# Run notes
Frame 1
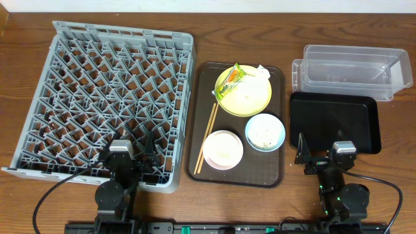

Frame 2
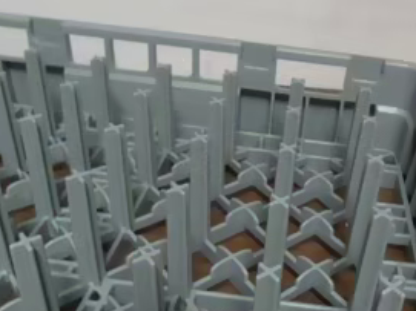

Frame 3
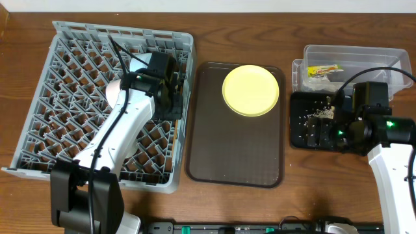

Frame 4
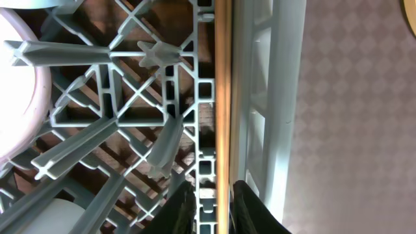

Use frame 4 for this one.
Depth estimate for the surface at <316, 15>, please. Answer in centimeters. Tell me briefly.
Close to 16.7 cm.
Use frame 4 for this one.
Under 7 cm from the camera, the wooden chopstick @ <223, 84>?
no
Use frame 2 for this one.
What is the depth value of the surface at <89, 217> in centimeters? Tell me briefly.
Approximately 28.4 cm.
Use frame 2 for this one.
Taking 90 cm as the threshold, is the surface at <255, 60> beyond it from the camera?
no
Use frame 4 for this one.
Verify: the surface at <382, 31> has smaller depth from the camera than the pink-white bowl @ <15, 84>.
no
